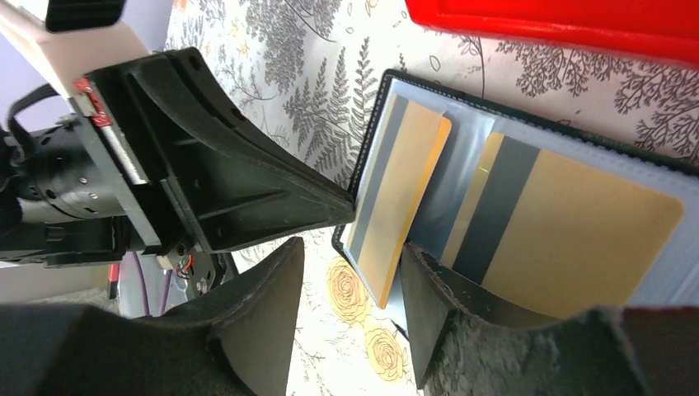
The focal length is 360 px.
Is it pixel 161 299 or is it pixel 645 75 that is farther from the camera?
pixel 161 299

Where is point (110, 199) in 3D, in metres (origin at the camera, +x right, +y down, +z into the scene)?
(-0.125, -0.001, 0.183)

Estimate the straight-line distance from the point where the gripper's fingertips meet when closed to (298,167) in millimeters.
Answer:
57

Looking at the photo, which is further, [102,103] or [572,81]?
[102,103]

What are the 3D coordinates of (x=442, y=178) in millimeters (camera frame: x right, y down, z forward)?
(36, -9, 144)

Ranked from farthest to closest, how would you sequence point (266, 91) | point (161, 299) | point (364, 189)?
point (161, 299)
point (266, 91)
point (364, 189)

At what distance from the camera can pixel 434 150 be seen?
14.1 cm

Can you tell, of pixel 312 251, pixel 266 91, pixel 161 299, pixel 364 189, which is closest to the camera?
pixel 364 189

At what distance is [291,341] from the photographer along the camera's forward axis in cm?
12.0

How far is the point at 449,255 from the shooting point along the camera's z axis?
0.141 m

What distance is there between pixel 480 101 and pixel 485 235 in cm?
5.2

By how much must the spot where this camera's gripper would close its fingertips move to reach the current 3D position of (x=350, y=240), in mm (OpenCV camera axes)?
(0, 3, 45)

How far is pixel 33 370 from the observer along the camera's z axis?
0.030m

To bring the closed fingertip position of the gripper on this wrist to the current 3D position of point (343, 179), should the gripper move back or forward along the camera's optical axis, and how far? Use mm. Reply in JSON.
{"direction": "forward", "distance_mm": 58}

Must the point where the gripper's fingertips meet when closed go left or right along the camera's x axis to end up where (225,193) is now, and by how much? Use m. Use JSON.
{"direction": "left", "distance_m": 0.066}

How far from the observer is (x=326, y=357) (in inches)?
8.77

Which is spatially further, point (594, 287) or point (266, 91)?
point (266, 91)

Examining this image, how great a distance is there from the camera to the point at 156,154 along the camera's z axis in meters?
0.165

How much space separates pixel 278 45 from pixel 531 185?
215 mm

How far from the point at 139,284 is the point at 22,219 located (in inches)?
18.39

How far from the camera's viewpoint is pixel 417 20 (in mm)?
126

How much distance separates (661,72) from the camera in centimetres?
10.2

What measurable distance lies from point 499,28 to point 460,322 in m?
0.086

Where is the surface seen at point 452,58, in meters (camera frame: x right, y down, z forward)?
(0.043, -0.062, 0.153)

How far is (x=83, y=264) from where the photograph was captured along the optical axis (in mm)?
321

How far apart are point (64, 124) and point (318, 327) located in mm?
184

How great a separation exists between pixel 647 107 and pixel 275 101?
221 mm
